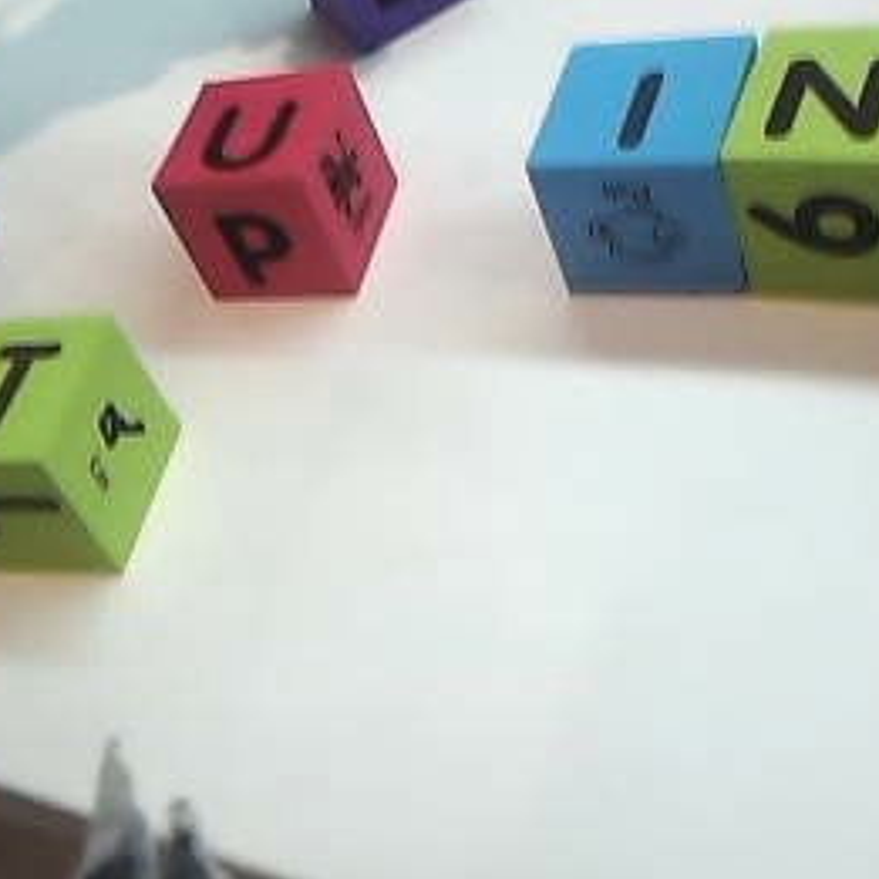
**Compared with 0.02 m, is the blue block at (624, 159) narrower? Answer yes or no.**
no

**which direction does the blue block at (624, 159) have to move sideways to be centered in the pic?**
left

